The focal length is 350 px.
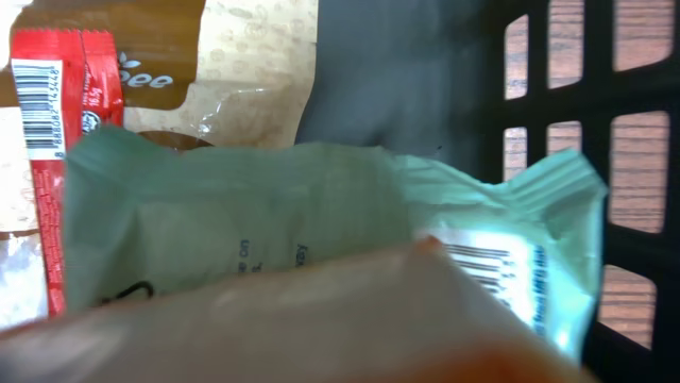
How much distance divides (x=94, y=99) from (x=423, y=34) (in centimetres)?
12.5

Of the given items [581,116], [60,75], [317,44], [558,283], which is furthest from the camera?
[317,44]

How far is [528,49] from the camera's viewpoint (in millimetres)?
113

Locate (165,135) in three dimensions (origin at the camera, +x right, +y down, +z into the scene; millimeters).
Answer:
(-62, -20, 121)

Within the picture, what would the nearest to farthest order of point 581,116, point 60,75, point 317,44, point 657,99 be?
point 657,99 < point 581,116 < point 60,75 < point 317,44

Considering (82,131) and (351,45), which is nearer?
(82,131)

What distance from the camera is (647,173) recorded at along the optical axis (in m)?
0.175

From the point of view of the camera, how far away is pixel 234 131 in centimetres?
13.0

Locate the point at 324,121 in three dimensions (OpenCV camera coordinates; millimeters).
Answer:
(-7, -29, 145)

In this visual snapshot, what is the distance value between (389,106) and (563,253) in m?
0.105

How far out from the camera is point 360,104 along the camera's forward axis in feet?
0.473

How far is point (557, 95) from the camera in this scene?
0.100 meters

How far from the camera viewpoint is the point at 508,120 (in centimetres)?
12.8

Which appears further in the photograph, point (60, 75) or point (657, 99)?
point (60, 75)

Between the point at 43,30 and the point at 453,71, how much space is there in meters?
0.148

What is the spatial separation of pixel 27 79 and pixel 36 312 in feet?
0.291

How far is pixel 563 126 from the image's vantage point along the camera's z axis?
3.88 inches

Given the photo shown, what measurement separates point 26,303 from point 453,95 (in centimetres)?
19.0

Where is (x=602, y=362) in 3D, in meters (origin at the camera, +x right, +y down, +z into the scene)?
(0.065, 0.042, 0.085)

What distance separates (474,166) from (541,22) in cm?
5.5

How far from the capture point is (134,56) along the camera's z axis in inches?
4.89

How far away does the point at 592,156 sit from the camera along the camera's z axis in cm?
8.8

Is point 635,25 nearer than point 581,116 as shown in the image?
No
